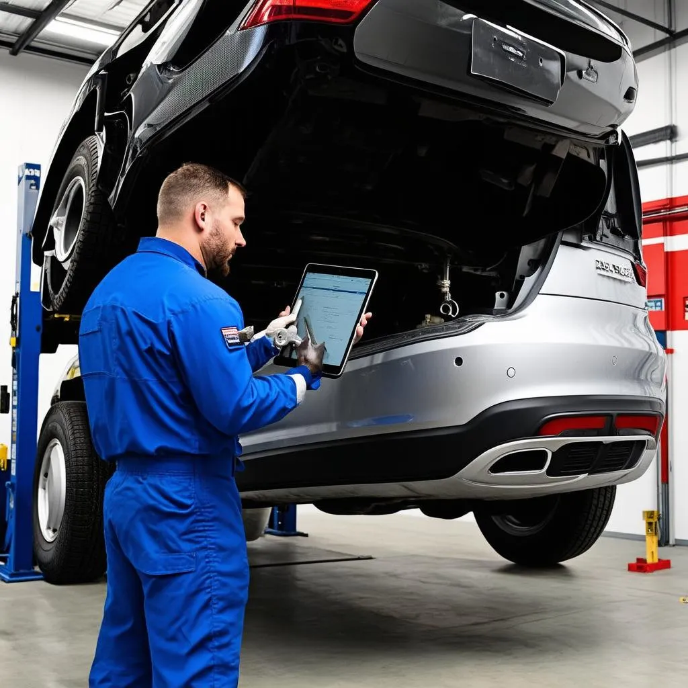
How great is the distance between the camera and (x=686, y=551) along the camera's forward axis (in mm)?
6273

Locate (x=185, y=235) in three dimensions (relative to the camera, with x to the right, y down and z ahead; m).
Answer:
(-0.37, -0.25, 1.97)

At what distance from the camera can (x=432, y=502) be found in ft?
11.1

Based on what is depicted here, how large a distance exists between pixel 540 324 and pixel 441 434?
17.2 inches

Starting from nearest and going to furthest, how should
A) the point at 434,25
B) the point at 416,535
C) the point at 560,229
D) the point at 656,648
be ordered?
1. the point at 434,25
2. the point at 560,229
3. the point at 656,648
4. the point at 416,535

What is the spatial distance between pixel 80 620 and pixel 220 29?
242cm

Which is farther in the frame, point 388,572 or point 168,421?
point 388,572

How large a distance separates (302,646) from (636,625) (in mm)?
1491

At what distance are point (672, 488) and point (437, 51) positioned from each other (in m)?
5.56

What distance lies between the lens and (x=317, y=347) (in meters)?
2.06

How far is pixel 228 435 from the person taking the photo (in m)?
1.83

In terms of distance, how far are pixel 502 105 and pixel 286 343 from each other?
92 centimetres

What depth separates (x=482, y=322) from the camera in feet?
7.92

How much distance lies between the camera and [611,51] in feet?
8.15

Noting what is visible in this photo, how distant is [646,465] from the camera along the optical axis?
2764 millimetres

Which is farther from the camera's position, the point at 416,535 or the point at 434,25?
the point at 416,535

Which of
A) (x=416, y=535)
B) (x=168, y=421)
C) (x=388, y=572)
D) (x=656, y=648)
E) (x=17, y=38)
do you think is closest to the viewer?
(x=168, y=421)

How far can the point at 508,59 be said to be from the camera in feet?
7.47

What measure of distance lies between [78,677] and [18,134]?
7751 millimetres

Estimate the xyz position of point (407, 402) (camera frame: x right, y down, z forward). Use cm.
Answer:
(18, 17, 243)

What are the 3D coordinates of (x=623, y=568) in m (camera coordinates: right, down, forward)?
(1.75, 1.41, 5.31)

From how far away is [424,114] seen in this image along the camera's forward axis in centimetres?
243
